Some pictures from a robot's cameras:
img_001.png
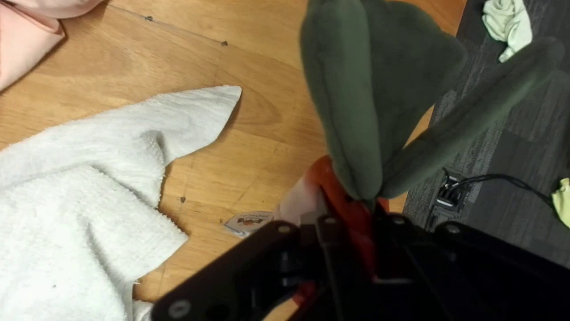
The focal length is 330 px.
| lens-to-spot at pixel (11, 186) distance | 11 in |
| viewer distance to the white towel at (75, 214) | 11 in |
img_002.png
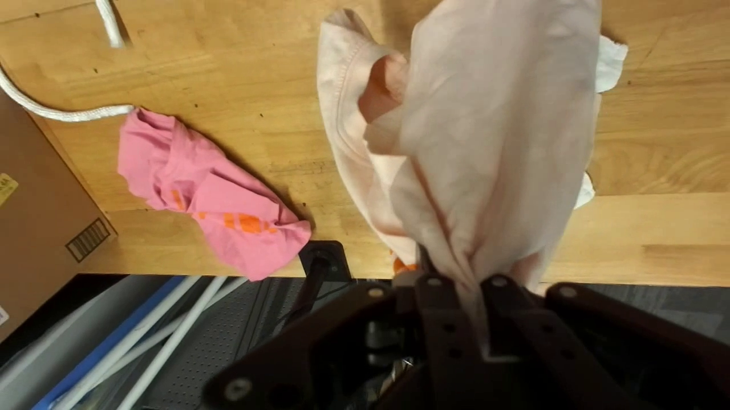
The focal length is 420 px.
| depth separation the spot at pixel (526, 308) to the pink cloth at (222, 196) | 19 in |
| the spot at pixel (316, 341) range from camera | 4 in |
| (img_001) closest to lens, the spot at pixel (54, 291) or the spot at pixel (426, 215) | the spot at pixel (54, 291) |
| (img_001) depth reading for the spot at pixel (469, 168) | 55 in |
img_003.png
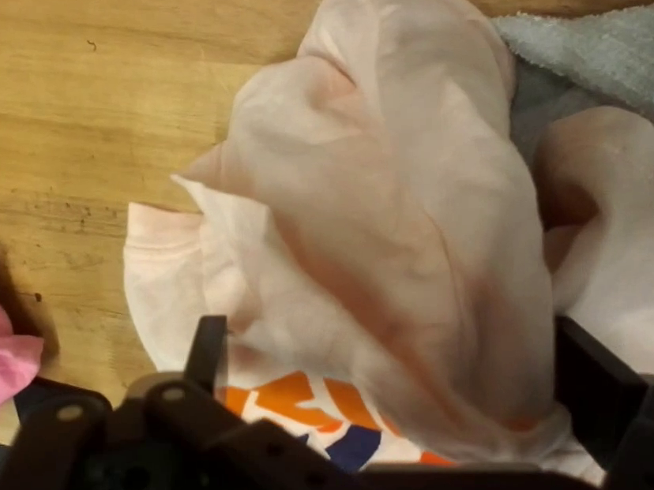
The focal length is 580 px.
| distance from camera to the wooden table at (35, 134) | 12 in |
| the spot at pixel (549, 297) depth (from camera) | 6 in |
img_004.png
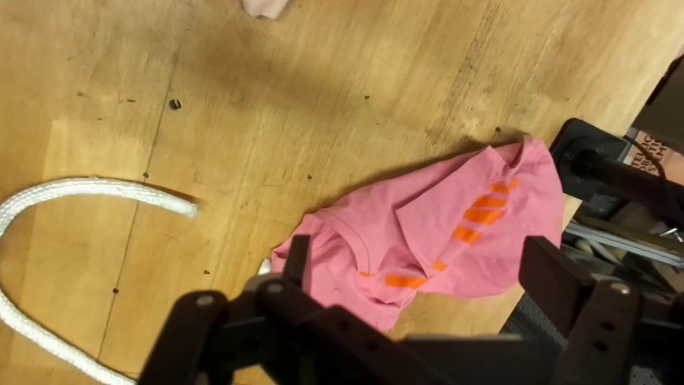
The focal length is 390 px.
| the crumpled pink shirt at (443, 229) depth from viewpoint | 15 in |
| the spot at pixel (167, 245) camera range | 15 in |
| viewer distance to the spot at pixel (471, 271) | 17 in |
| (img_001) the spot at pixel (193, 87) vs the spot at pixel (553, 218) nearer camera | the spot at pixel (193, 87) |
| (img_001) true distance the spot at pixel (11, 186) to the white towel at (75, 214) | 2 in |
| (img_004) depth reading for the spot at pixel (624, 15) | 15 in |
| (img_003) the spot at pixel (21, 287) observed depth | 14 in |
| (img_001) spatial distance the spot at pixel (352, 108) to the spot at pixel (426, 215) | 54 in |
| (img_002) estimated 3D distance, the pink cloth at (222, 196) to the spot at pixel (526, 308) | 21 in |
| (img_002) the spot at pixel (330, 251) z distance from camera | 26 in |
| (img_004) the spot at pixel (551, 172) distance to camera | 16 in |
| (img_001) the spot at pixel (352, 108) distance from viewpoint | 6 in |
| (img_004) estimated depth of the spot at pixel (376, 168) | 15 in |
